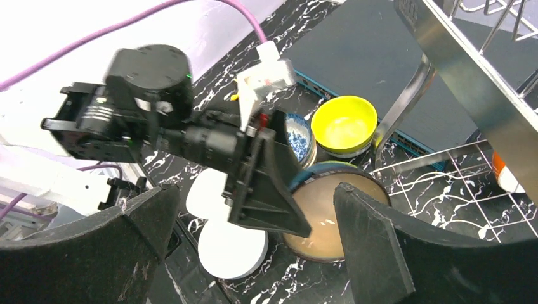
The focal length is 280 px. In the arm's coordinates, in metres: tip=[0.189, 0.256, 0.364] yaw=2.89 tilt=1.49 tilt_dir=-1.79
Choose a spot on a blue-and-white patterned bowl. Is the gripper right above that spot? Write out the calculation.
Blue-and-white patterned bowl: at (298, 136)
Where the gripper would land: (338, 283)
Offset right in the image ~ -0.030 m
Offset up in the image ~ 0.247 m
Image right, in the arm's axes = (cos(yaw), sin(yaw)) = (cos(2.89), sin(2.89)) = (-0.969, 0.249)
Image up, in the arm's axes = (-sin(yaw), cos(yaw)) = (-0.249, -0.969)
Move = offset right * image right + offset up * image up = -0.030 * (-0.969, 0.249) + 0.247 * (-0.249, -0.969) = (-0.032, -0.247) m
Target = tip + move = (0.189, 0.256) + (-0.032, -0.247) = (0.157, 0.009) m
Length of the move = sqrt((-0.032)**2 + (-0.247)**2) = 0.249 m
Lined up (within 0.02 m)? 0.249 >= 0.02, so no
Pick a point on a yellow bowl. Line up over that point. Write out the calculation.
Yellow bowl: at (344, 125)
Where the gripper would land: (338, 283)
Offset right in the image ~ 0.054 m
Offset up in the image ~ 0.271 m
Image right, in the arm's axes = (cos(yaw), sin(yaw)) = (cos(2.89), sin(2.89)) = (-0.969, 0.249)
Image up, in the arm's axes = (-sin(yaw), cos(yaw)) = (-0.249, -0.969)
Move = offset right * image right + offset up * image up = 0.054 * (-0.969, 0.249) + 0.271 * (-0.249, -0.969) = (-0.120, -0.249) m
Target = tip + move = (0.189, 0.256) + (-0.120, -0.249) = (0.069, 0.007) m
Length of the move = sqrt((-0.120)**2 + (-0.249)**2) = 0.276 m
Lined up already (within 0.02 m)? 0.276 >= 0.02, so no
